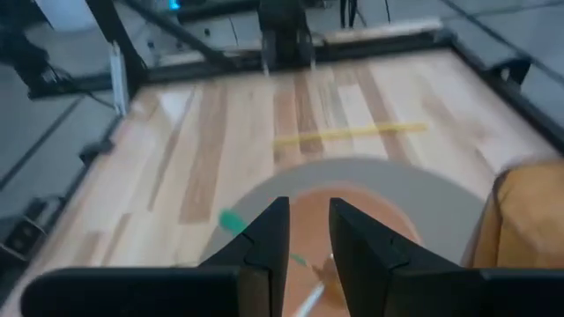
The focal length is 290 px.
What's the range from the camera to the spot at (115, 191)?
About 43.3 cm
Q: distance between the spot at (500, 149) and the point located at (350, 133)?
About 21.4 cm
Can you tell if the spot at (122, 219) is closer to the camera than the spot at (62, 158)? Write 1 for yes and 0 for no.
1
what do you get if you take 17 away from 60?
43
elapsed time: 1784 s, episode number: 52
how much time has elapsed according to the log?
the elapsed time is 1784 s.
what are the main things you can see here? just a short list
table, round grey mat, yellow stick, green-tipped item, brown item, black gripper
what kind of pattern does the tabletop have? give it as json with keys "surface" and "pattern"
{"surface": "tabletop", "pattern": "light and darker brown stripes"}
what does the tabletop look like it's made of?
wood
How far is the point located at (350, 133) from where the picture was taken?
About 46.7 cm
